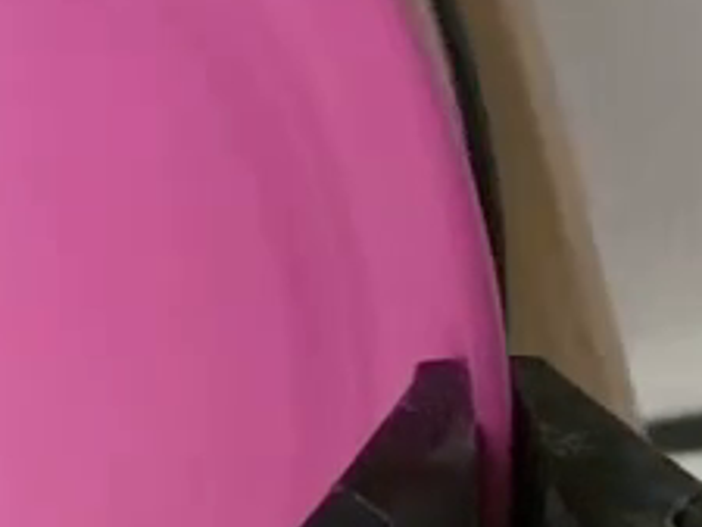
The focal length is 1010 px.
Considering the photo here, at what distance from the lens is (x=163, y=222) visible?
0.443ft

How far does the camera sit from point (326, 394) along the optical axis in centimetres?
12.8

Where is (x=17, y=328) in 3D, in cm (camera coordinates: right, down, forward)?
(-4.8, 0.9, 15.0)

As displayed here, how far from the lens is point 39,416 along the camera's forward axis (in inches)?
5.97

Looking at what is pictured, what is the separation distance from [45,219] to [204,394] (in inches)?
1.31

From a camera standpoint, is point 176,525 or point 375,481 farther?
point 176,525

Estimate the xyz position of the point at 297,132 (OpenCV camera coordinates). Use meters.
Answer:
(-0.006, -0.016, 0.121)

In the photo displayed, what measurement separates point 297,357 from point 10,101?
5.4cm

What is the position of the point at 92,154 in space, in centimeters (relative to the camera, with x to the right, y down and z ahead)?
(-3.5, -1.5, 13.7)

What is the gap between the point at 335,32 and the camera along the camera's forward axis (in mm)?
112

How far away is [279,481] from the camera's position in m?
0.135

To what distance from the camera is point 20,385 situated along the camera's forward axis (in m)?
0.152

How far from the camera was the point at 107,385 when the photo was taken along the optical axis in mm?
145

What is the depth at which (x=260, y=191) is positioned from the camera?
12.7 centimetres

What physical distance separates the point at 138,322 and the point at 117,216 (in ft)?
0.049

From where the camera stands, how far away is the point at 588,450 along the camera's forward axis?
3.07 inches

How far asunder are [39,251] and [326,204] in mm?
48

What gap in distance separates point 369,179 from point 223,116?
23 mm

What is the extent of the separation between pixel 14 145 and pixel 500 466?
0.088m
